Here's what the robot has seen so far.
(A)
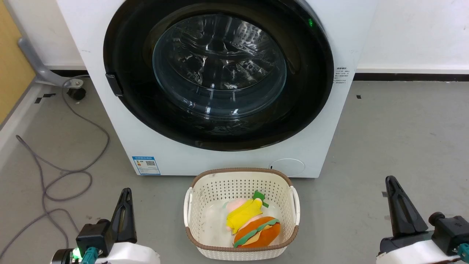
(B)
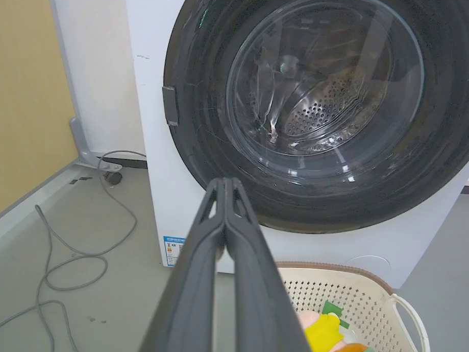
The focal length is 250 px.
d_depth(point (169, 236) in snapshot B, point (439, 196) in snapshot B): 0.124 metres
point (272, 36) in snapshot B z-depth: 0.384 metres
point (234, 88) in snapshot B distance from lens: 0.425 metres
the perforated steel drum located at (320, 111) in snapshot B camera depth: 0.461 metres
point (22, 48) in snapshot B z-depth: 0.741 metres
